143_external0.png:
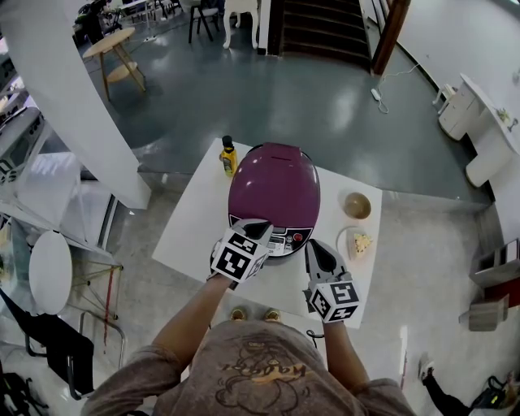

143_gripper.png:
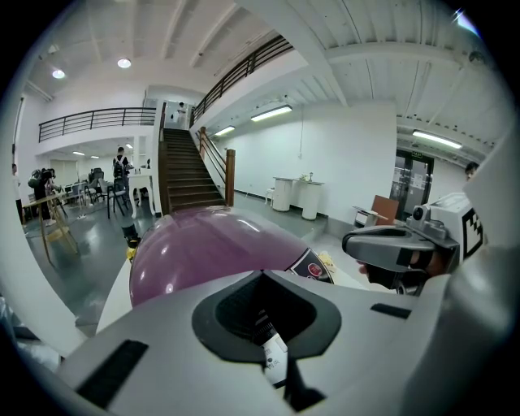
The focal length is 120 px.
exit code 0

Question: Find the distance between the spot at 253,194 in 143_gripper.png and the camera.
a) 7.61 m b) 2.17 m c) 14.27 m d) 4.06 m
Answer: d

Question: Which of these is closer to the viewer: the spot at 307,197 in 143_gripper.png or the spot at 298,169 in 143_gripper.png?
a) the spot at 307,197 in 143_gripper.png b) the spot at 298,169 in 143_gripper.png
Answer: a

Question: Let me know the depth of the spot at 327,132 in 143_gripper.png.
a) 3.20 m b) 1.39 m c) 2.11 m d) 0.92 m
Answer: c

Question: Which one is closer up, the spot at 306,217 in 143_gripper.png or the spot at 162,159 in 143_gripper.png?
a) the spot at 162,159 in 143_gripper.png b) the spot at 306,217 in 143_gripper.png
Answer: a

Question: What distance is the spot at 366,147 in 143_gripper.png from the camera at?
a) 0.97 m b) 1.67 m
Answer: b

